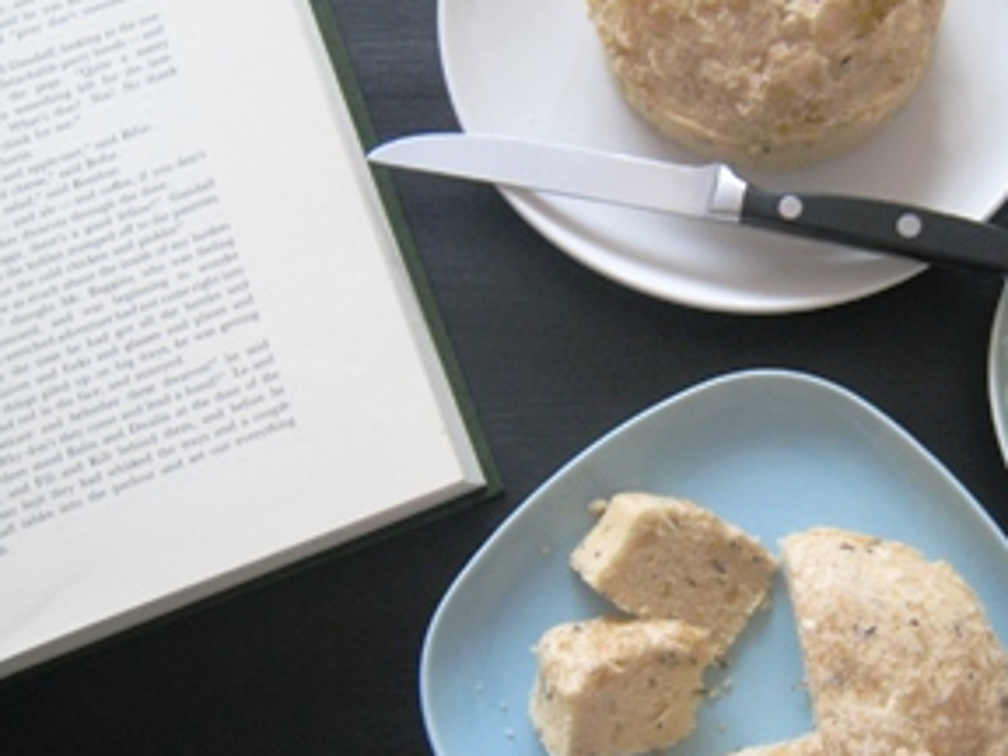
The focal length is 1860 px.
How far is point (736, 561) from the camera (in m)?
0.557
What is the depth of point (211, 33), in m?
0.577
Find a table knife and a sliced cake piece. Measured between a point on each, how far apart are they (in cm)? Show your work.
Table knife: pixel (729, 197), depth ≈ 54.8 cm
Sliced cake piece: pixel (677, 565), depth ≈ 55.2 cm
Offset in the image plane ≈ 11.0 cm
Depth offset = 55.2 - 54.8 = 0.4 cm
Straight-line distance = √(offset in the image plane² + depth offset²) = √(11.0² + 0.4²) = 11.0 cm
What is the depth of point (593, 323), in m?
0.583
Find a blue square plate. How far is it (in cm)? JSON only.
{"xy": [750, 701], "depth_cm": 56.9}
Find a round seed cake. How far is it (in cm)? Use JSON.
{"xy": [862, 747], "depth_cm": 52.9}
